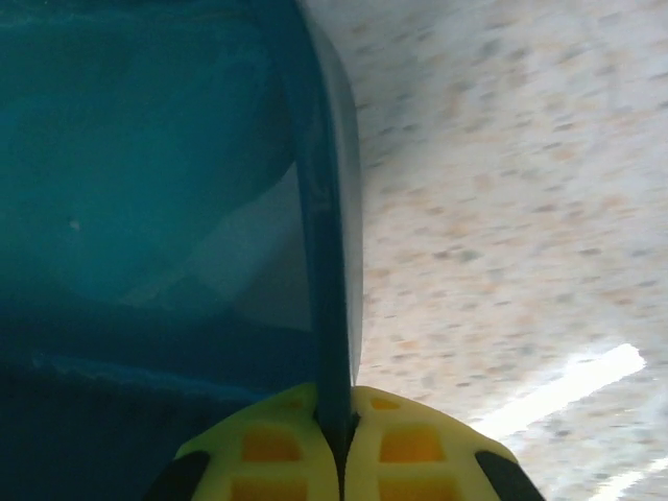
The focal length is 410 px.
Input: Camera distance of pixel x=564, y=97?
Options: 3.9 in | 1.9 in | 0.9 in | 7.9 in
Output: 3.9 in
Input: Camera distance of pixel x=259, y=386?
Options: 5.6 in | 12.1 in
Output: 5.6 in
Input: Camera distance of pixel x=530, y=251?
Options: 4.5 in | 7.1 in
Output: 4.5 in
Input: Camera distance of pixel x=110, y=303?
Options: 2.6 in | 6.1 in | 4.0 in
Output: 6.1 in
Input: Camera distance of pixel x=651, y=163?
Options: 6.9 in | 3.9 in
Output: 3.9 in
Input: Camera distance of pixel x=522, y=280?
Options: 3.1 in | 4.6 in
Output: 4.6 in
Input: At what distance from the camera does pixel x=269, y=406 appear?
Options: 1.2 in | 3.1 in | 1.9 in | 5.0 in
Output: 3.1 in
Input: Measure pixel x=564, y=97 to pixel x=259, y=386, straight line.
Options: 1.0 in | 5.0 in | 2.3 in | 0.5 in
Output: 5.0 in
